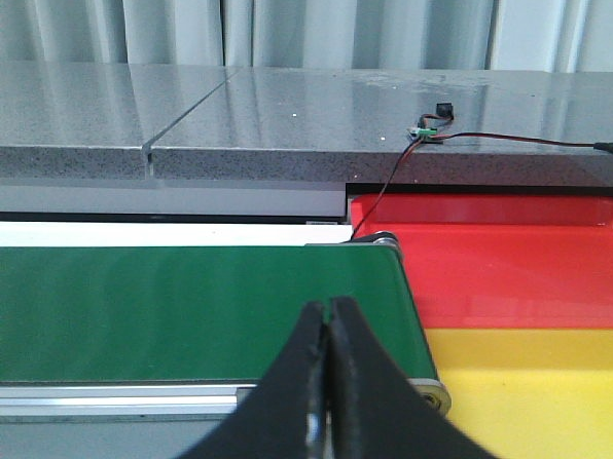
**To slide the red plastic tray at (495, 261) to the horizontal centre of the photo, which way should it move, left or right?**
left

**Pushing the yellow plastic tray at (538, 392) rightward: does that bring it nearer the image centre?**
no

